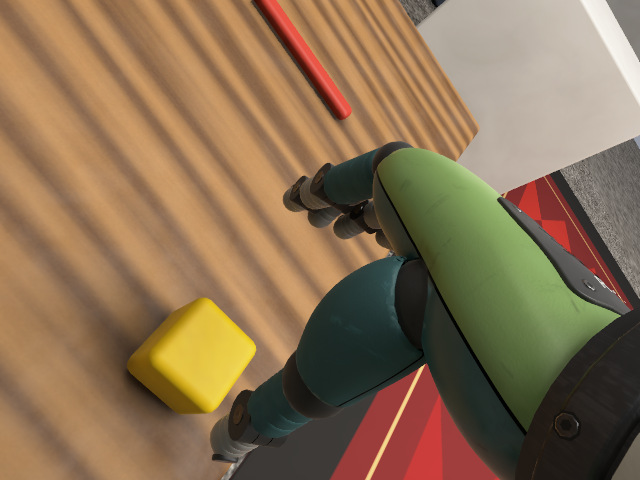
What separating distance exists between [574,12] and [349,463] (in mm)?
1782

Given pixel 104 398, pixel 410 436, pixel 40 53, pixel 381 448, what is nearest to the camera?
pixel 104 398

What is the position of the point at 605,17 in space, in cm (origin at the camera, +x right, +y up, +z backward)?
(117.4, 91.5, -172.2)

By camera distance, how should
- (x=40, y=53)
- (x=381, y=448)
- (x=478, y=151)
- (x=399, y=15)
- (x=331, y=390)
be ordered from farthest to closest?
(x=478, y=151) > (x=381, y=448) > (x=399, y=15) > (x=40, y=53) > (x=331, y=390)

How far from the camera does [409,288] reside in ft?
0.319

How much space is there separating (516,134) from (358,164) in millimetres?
2015

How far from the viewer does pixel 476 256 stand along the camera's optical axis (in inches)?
3.49

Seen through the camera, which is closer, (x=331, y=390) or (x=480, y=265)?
(x=480, y=265)

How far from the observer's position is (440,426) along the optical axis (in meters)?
1.566

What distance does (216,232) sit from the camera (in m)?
0.385

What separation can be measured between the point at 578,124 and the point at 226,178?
1838mm

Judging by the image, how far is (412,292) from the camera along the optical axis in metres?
0.096

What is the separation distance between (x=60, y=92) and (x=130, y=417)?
0.848 ft

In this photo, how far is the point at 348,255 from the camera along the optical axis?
18.99 inches

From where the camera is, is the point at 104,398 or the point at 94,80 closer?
the point at 104,398

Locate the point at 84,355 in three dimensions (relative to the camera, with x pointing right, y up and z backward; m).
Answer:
(-0.163, -0.080, -0.289)

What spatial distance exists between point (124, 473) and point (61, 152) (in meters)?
0.238

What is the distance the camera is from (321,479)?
1193 millimetres

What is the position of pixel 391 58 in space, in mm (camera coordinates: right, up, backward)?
(119, 301, -695)

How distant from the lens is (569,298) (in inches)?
3.13

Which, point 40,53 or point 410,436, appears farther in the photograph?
point 410,436

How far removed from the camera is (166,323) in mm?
304

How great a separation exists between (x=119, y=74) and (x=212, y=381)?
0.282 m
